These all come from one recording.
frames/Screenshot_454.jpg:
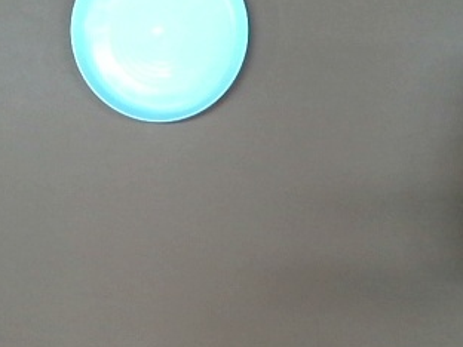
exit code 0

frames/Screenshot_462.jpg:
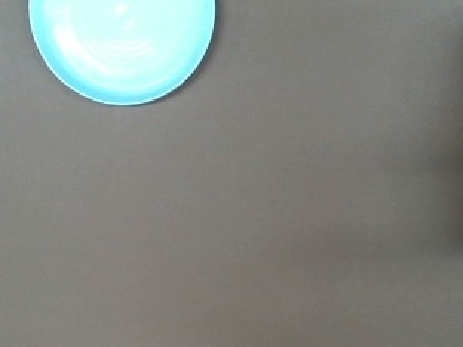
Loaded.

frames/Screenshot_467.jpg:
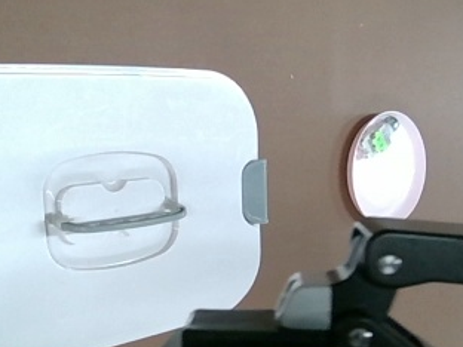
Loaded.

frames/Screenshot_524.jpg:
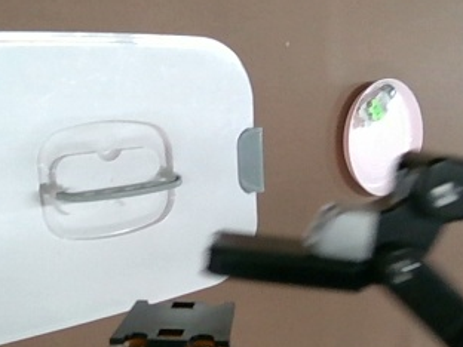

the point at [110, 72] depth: 19 in
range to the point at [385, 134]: 37 in
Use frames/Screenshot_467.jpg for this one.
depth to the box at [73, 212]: 18 in
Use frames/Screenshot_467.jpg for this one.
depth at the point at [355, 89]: 35 in
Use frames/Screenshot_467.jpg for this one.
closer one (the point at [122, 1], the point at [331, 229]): the point at [122, 1]
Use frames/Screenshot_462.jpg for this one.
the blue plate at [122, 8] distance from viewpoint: 23 in
